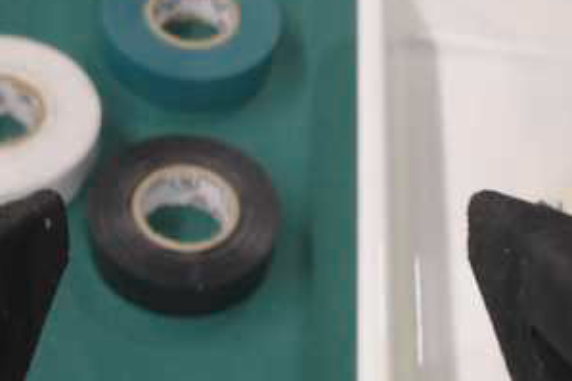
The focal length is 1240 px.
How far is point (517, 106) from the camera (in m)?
0.504
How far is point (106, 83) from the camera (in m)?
0.468
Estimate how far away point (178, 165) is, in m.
0.427
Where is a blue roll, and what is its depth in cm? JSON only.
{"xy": [190, 23], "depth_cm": 49.2}
